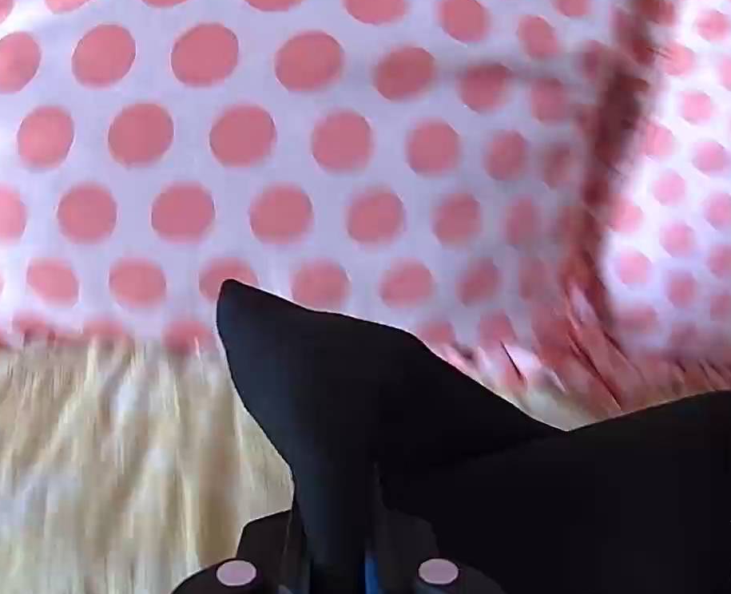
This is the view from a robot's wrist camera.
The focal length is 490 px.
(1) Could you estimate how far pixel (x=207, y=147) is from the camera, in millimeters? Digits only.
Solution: 200
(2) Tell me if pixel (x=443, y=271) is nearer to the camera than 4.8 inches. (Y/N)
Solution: N
